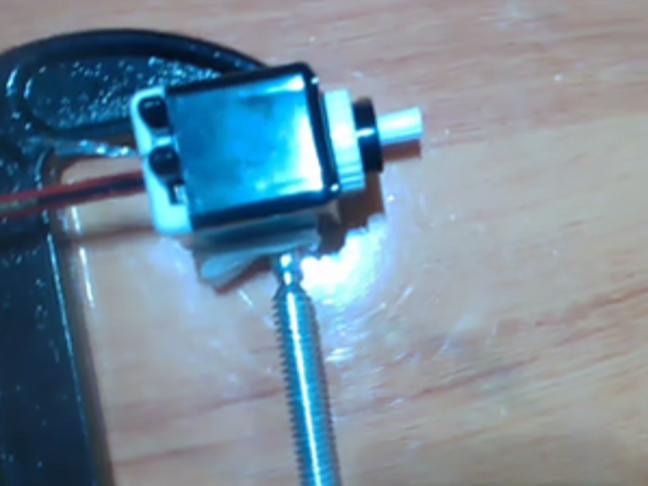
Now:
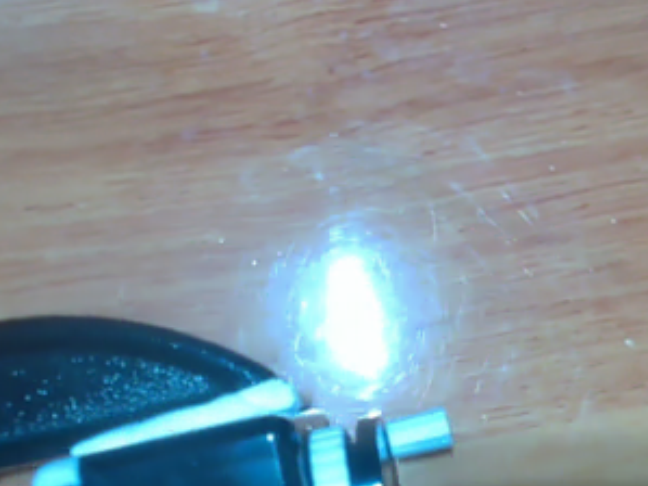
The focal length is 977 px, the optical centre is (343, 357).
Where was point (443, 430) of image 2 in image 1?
[418, 122]
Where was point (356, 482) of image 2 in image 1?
[360, 126]
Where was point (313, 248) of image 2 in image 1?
out of view
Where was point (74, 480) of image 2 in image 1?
[162, 95]
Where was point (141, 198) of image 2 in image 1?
out of view
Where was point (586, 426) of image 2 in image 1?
[523, 140]
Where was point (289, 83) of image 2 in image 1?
out of view
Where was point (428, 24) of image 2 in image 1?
out of view
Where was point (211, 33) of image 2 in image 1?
out of view
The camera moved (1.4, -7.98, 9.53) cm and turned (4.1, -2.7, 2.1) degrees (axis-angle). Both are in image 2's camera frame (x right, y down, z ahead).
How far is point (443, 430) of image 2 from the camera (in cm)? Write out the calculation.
Match in image 1: (418, 122)
Lens distortion: small
Without the rotation = (418, 122) rotated by (-4.1, 2.7, -2.1) degrees = (456, 191)
Shift in y = 191 - 430 = -239 px
Pixels from centre = 191 - 357 = -166 px
Depth = (focal length * move down - pixels from centre * move ahead) / shift = (977 * (-7.98) - (-166) * 9.53) / (-239) = (-7796.46 - (-1581.98)) / (-239) = -6214.48 / (-239) = 26.0 cm
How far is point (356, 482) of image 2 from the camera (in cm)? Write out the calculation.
Match in image 1: (360, 126)
Lens distortion: small
Without the rotation = (360, 126) rotated by (-4.1, 2.7, -2.1) degrees = (398, 197)
Shift in y = 197 - 482 = -285 px
Pixels from centre = 197 - 357 = -160 px
Depth = (focal length * move down - pixels from centre * move ahead) / shift = (977 * (-7.98) - (-160) * 9.53) / (-285) = (-7796.46 - (-1524.8)) / (-285) = -6271.66 / (-285) = 22.0 cm
